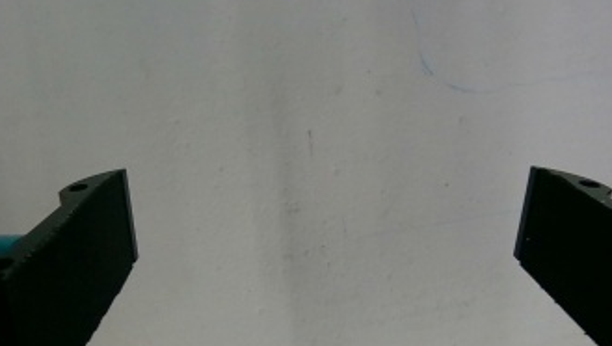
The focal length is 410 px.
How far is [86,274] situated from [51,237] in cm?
1.4

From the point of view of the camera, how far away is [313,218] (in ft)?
0.760

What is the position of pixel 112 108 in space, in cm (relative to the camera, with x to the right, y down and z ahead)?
(-10.3, -3.4, 20.6)

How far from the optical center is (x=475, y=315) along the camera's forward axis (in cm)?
25.6

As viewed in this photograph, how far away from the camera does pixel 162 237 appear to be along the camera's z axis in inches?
8.85

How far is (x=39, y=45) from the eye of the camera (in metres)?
0.196

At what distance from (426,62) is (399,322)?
0.505ft

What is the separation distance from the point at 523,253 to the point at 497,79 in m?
0.150

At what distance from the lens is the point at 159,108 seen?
209 mm

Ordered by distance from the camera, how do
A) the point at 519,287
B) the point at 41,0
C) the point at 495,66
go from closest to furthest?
1. the point at 41,0
2. the point at 495,66
3. the point at 519,287

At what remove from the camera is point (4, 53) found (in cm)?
19.5

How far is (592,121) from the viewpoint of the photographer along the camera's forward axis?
0.236 m

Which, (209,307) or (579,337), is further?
(579,337)

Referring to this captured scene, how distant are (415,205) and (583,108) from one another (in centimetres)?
10.8

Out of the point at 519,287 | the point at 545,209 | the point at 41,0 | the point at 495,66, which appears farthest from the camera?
the point at 519,287

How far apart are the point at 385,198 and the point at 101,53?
172 mm

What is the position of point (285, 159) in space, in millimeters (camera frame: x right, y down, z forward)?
(-12, -8, 222)

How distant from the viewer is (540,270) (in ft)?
0.316

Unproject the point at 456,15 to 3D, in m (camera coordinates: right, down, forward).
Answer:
(0.079, -0.083, 0.215)

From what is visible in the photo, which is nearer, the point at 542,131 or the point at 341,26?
the point at 341,26

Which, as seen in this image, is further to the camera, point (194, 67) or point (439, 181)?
point (439, 181)

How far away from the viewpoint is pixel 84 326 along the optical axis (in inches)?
2.96

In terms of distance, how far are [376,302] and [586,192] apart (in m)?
0.180
